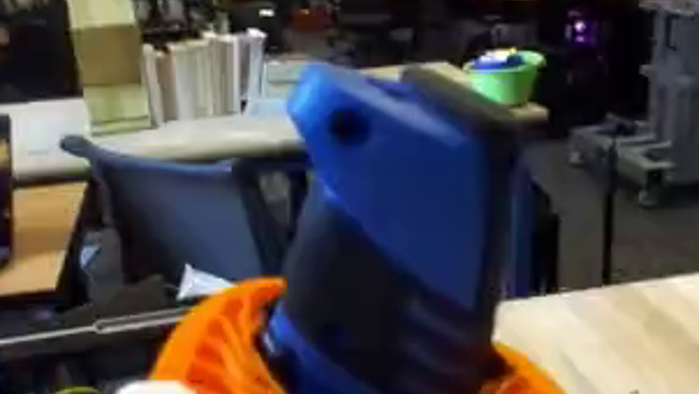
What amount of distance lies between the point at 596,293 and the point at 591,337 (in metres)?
0.111

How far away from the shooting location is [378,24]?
207.42 inches

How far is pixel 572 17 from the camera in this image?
14.408 ft

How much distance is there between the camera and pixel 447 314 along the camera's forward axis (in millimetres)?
165

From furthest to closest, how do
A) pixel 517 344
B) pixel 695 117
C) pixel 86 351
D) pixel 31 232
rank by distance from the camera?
pixel 695 117 > pixel 31 232 > pixel 517 344 > pixel 86 351

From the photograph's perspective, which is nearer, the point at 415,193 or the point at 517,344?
the point at 415,193

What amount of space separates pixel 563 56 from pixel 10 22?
2860mm

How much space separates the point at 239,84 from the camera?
7.547 ft

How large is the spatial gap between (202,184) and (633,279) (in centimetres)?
213.1

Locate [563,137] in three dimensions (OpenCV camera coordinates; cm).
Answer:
(119.5, -32.5, 473.8)

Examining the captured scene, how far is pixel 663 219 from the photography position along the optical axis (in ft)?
12.183

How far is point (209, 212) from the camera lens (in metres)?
1.546

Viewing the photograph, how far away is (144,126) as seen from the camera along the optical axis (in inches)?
89.98

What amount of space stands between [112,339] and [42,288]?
1205 mm

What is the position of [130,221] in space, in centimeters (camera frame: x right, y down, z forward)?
(-44.9, 5.2, 175.7)

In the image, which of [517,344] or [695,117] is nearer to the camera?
[517,344]

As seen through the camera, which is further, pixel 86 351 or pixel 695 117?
pixel 695 117

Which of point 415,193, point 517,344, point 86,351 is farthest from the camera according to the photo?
point 517,344

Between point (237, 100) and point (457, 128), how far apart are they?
7.167ft

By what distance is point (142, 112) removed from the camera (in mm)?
2281

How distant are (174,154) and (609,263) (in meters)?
1.651

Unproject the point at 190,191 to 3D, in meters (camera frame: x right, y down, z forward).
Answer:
(-0.289, -0.009, 1.562)

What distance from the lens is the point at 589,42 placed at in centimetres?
443.5
